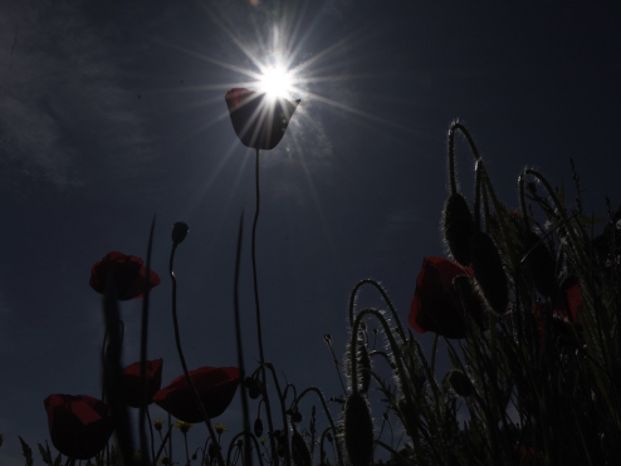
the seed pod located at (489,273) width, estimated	9 millimeters.
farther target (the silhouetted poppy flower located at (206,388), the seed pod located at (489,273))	The silhouetted poppy flower.
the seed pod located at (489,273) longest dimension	26 millimeters.
